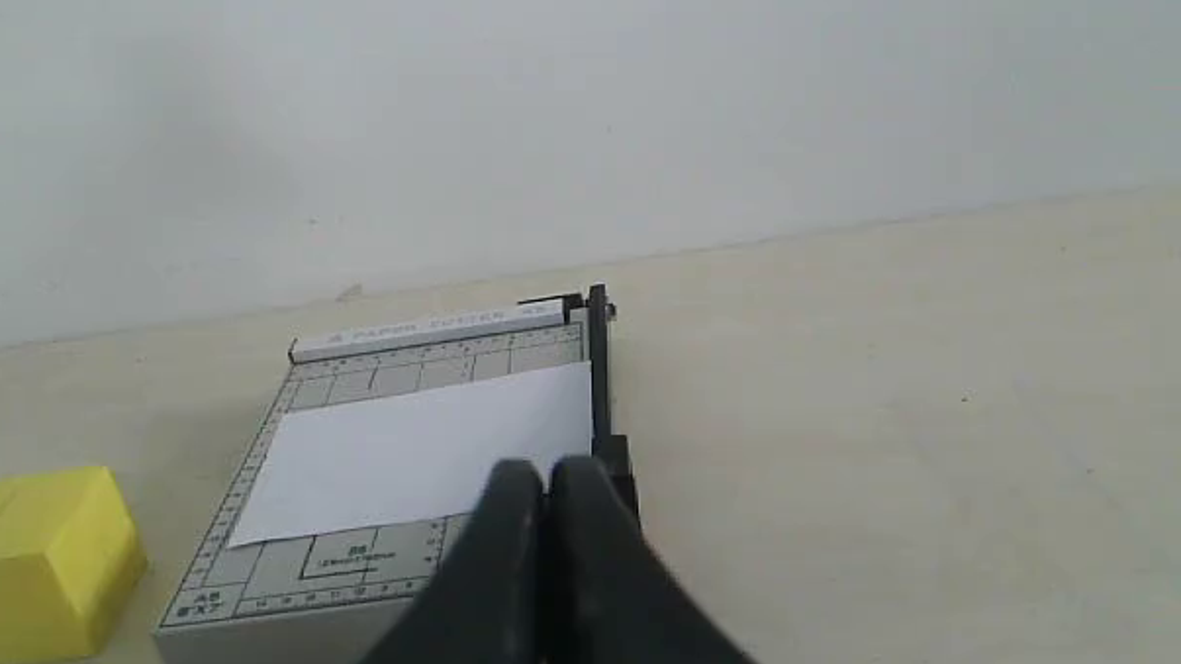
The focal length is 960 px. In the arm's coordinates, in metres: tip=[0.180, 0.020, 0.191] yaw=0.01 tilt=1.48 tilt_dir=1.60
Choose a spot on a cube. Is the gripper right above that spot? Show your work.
Cube: at (34, 569)
Going straight down, the gripper lands: below the image
Gap right in the image ≈ -0.247 m
Gap up in the image ≈ 0.219 m
Image right, in the arm's axes = (cos(yaw), sin(yaw)) = (cos(0.01), sin(0.01)) = (1.000, 0.010)
Image up, in the arm's axes = (-sin(yaw), cos(yaw)) = (-0.010, 1.000)
Move = gap right × image right + gap up × image up = -0.247 × (1.000, 0.010) + 0.219 × (-0.010, 1.000) = (-0.249, 0.217) m
New position = tip + move = (0.180, 0.020) + (-0.249, 0.217) = (-0.069, 0.237) m
Length of the move = √((-0.249)² + 0.217²) = 0.330 m
Lined up (within 0.02 m)? 0.330 ≥ 0.02, so no
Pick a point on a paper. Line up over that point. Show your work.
Paper: at (408, 457)
Going straight down, the gripper lands: below the image
Gap right in the image ≈ -0.099 m
Gap up in the image ≈ 0.277 m
Image right, in the arm's axes = (cos(yaw), sin(yaw)) = (cos(0.01), sin(0.01)) = (1.000, 0.010)
Image up, in the arm's axes = (-sin(yaw), cos(yaw)) = (-0.010, 1.000)
Move = gap right × image right + gap up × image up = -0.099 × (1.000, 0.010) + 0.277 × (-0.010, 1.000) = (-0.102, 0.276) m
New position = tip + move = (0.180, 0.020) + (-0.102, 0.276) = (0.078, 0.296) m
Length of the move = √((-0.102)² + 0.276²) = 0.294 m
Lined up before the move (within 0.02 m)? 0.294 ≥ 0.02, so no
